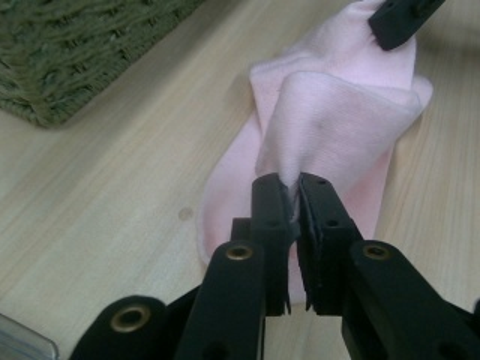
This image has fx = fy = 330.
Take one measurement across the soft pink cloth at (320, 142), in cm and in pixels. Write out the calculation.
Real span ≈ 7.7 cm
Edges: (252, 114), (385, 169)
Apparent span = √((385 − 252)² + (169 − 114)²) = 144 px
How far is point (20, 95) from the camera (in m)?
0.139
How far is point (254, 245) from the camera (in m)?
0.073
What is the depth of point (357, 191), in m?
0.160
